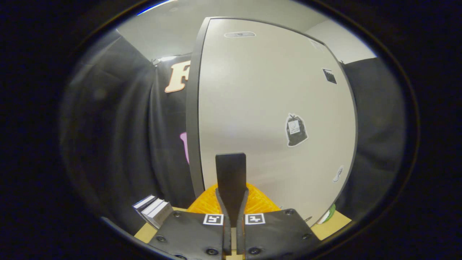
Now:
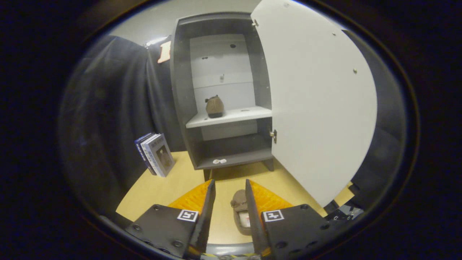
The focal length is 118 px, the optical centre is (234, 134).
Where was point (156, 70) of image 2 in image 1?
[161, 101]
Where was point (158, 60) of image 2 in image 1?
[166, 88]
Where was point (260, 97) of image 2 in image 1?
hidden
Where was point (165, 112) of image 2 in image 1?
[168, 158]
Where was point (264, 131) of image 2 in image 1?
hidden
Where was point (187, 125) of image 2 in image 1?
hidden
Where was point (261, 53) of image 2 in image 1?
hidden
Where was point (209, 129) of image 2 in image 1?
hidden
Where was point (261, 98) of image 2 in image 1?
hidden
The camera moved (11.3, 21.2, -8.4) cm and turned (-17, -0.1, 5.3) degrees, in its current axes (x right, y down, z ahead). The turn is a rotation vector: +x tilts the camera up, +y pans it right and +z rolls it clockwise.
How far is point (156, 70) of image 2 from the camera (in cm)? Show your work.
Same point in image 1: (161, 101)
Lens distortion: too large to triangulate
Depth ≈ 65.6 cm
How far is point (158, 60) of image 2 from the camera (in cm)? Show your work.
Same point in image 1: (166, 88)
Lens distortion: too large to triangulate
Depth ≈ 62.8 cm
